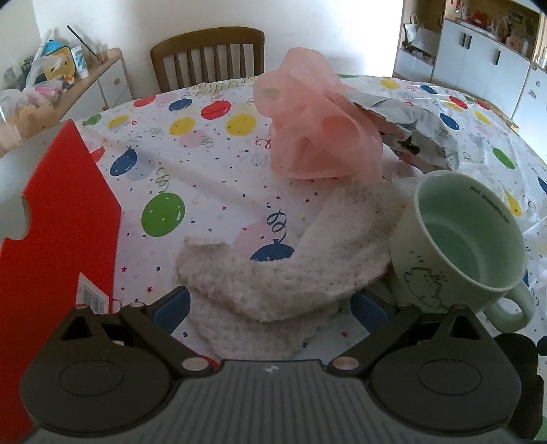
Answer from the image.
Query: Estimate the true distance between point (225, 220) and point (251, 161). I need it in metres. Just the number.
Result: 0.077
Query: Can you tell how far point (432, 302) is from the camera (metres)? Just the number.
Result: 0.115
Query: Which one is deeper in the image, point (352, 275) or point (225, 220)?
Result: point (225, 220)
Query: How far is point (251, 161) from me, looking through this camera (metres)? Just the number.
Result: 0.254
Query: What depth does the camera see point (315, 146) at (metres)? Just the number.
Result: 0.185
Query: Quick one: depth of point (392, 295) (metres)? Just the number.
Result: 0.158
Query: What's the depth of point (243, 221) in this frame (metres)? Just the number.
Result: 0.208
